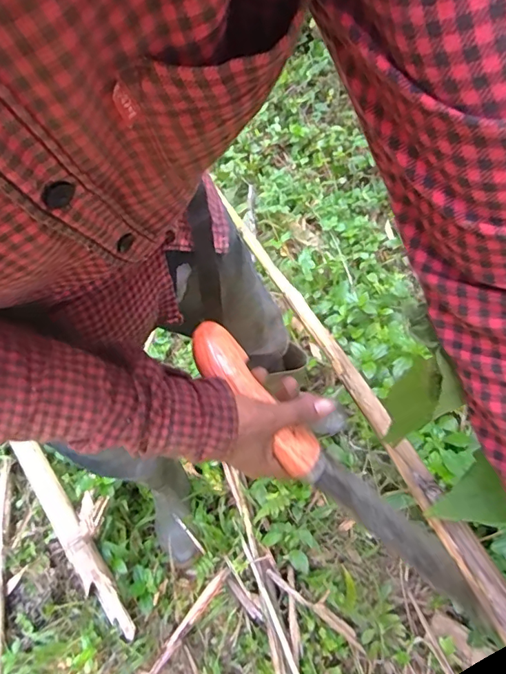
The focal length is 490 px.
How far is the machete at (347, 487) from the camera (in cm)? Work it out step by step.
Endpoints: (192, 339), (489, 630)
Real size: about 36.6 cm
Size in the image = sqrt((489 - 192)^2 + (630 - 339)^2) = 416 px
Distance from the camera = focal length * real size / size in the image = 490 * 36.6 / 416 = 43.1 cm
